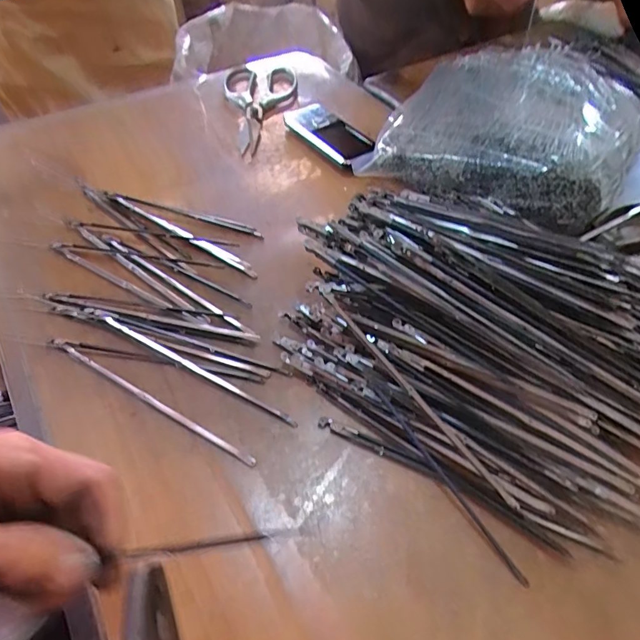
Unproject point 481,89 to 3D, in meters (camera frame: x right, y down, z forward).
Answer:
(0.168, -0.240, 0.471)

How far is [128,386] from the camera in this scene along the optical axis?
31.8 centimetres

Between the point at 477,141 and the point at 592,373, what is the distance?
262mm

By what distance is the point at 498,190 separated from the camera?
0.437 meters

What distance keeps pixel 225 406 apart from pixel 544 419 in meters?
0.210

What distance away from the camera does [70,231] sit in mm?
423

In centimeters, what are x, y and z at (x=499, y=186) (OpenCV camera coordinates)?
(17.4, -12.9, 43.4)

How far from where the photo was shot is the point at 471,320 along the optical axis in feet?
0.942

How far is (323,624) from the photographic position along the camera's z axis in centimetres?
23.0

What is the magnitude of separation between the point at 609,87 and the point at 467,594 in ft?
1.697

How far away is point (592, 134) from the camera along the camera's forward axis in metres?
0.420

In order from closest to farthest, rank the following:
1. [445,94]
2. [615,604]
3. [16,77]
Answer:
[615,604] → [445,94] → [16,77]

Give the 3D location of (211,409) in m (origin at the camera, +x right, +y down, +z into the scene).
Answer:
(-0.076, 0.063, 0.307)

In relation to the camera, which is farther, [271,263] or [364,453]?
[271,263]

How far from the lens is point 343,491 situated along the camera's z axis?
272mm

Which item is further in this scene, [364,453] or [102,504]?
[364,453]

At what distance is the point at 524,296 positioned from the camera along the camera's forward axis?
0.292m

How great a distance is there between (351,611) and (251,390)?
0.150 m

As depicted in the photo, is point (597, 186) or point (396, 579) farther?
point (597, 186)

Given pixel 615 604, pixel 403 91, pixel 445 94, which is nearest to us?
pixel 615 604

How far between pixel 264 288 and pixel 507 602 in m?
0.274

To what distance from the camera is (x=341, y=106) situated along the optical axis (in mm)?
605

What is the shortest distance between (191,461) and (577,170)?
0.387 meters
